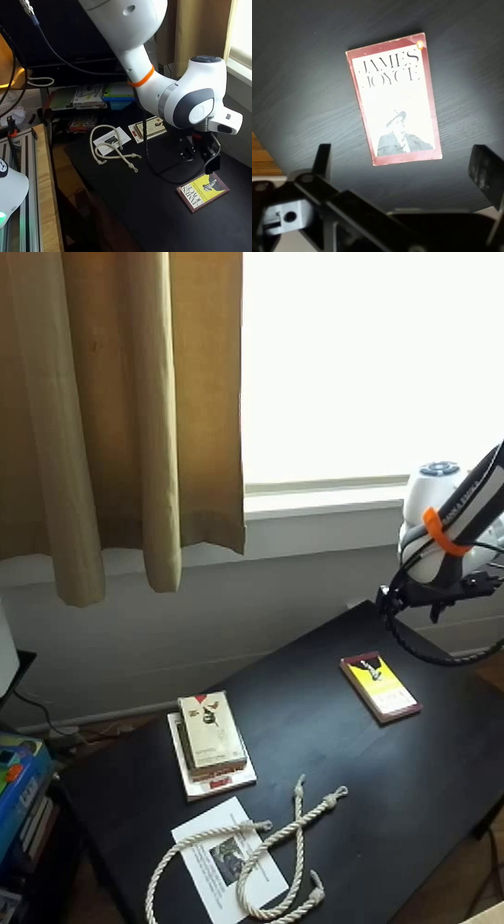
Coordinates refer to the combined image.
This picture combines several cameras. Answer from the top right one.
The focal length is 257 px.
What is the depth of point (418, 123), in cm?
39.2
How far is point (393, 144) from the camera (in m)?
0.41
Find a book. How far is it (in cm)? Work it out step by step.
Pixel: (395, 102)
Opposite edges: (385, 41), (402, 162)
Size in the image = √((402 − 385)² + (162 − 41)²) = 122 px
Physical size ≈ 19.2 cm
Depth = focal length × physical size ÷ size in the image = 257 × 19.2 ÷ 122 = 40.4 cm
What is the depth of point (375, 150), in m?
0.42
